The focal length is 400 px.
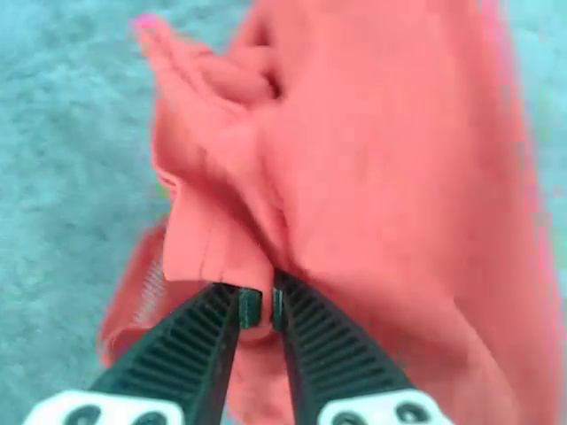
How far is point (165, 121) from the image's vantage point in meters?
0.132

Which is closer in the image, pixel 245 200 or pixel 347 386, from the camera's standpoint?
pixel 347 386

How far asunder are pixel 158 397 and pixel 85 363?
114 millimetres

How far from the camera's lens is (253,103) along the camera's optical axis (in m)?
0.134

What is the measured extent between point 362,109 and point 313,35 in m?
0.029

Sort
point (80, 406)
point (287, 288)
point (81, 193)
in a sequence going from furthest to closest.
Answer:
point (81, 193)
point (287, 288)
point (80, 406)

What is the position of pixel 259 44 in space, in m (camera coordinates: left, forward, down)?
(0.011, 0.133, -0.056)

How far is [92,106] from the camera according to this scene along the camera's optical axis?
141mm

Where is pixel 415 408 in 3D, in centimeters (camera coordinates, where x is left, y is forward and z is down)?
(-2.3, 7.5, 3.6)

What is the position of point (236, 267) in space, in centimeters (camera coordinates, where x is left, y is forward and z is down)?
(1.7, 12.1, 1.7)

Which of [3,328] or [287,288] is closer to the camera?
[287,288]

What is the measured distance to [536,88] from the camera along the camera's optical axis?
0.148 m

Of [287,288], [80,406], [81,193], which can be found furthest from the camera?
[81,193]

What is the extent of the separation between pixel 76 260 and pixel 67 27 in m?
0.085

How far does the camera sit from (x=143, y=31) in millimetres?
135

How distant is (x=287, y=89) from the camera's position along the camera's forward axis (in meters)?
0.133

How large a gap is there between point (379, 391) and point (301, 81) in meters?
0.096

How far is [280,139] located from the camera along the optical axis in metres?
0.134

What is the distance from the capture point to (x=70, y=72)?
0.137 metres

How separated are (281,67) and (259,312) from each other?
79 millimetres

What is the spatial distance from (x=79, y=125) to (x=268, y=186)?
2.80 inches

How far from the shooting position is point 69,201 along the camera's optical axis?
150 millimetres

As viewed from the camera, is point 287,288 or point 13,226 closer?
point 287,288
